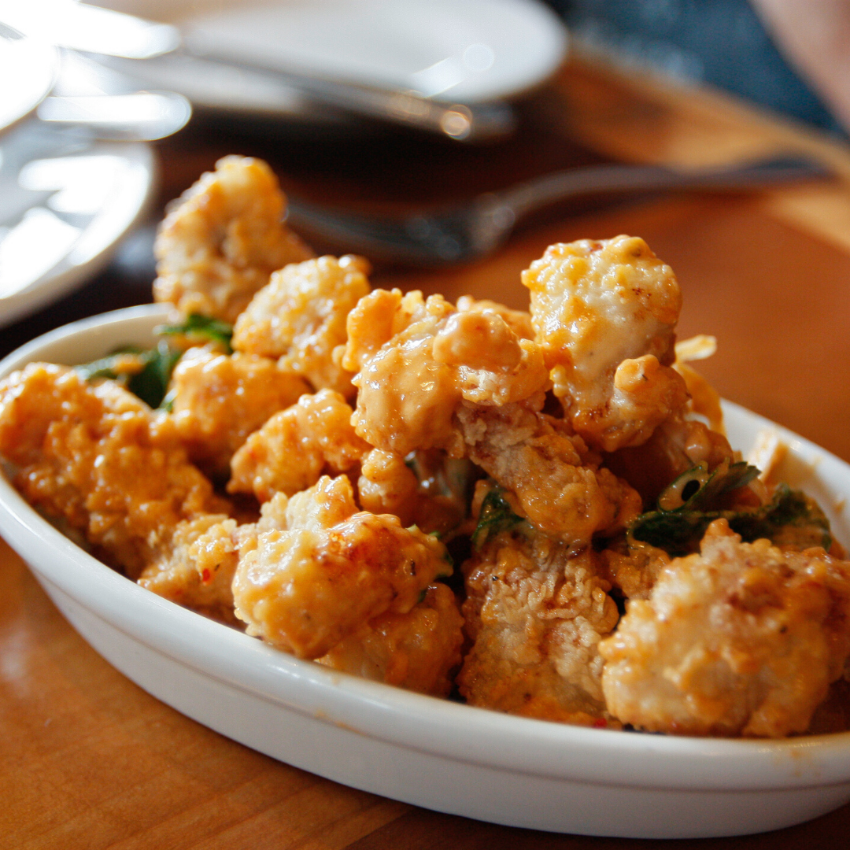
Q: What distance is the silver fork from the camera at? Tell me briefly.
A: Estimated at 501 mm.
Q: What distance is the battered chicken nugget near (535, 629) from the camera at? Tell me briefly.
A: Estimated at 246 mm.
Q: What distance is the fried basil leaf near (744, 522) from the camera at? Tell me briefly.
A: Estimated at 266 mm.
